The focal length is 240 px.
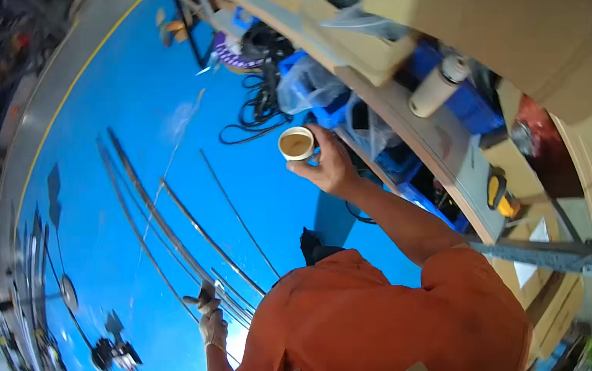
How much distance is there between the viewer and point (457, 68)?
1.102 ft

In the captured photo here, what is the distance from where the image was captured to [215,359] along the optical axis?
0.44 meters

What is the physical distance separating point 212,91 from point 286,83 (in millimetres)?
724

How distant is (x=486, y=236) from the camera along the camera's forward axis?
1.688ft

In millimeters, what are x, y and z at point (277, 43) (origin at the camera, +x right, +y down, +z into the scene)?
(-96, -699, 1017)

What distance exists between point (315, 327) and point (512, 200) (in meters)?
0.66

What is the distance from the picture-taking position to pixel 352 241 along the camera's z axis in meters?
1.24

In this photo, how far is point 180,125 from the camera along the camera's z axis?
1.38 metres

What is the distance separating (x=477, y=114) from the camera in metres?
0.51

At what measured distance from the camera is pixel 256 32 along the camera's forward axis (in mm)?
1003

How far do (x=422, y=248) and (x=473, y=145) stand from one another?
1.370 feet

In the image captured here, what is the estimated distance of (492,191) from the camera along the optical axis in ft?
1.59

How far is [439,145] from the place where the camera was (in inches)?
21.89

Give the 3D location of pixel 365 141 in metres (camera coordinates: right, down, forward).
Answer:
(0.247, -0.157, 0.804)

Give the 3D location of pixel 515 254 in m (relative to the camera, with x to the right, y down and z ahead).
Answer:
(0.620, 0.203, 0.427)

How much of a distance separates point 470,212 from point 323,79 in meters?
0.69
